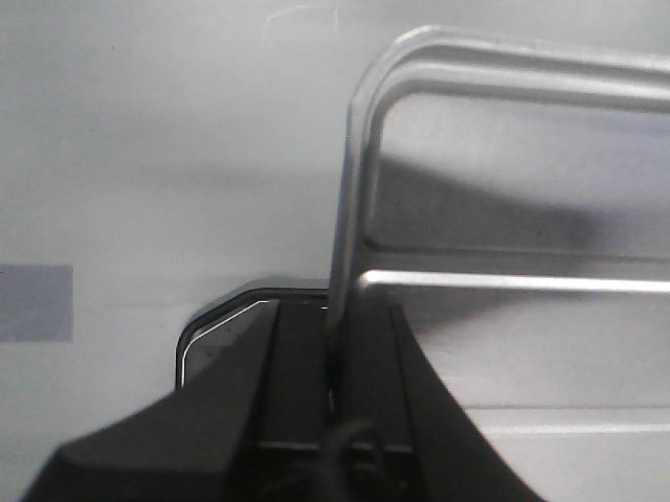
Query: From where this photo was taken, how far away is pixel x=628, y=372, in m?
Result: The camera is 0.171 m from pixel x=628, y=372.
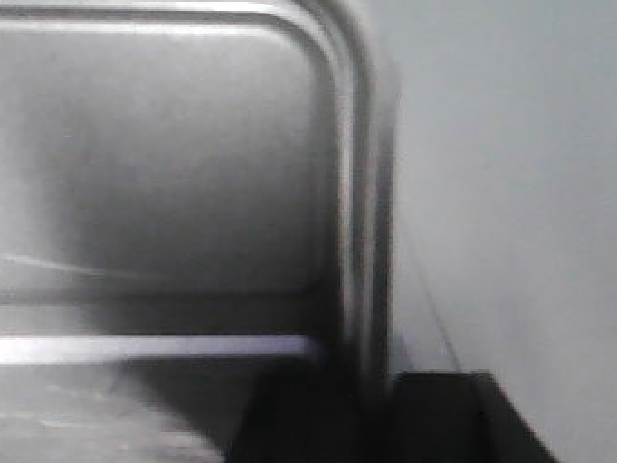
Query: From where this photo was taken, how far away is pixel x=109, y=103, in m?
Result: The camera is 0.104 m from pixel x=109, y=103.
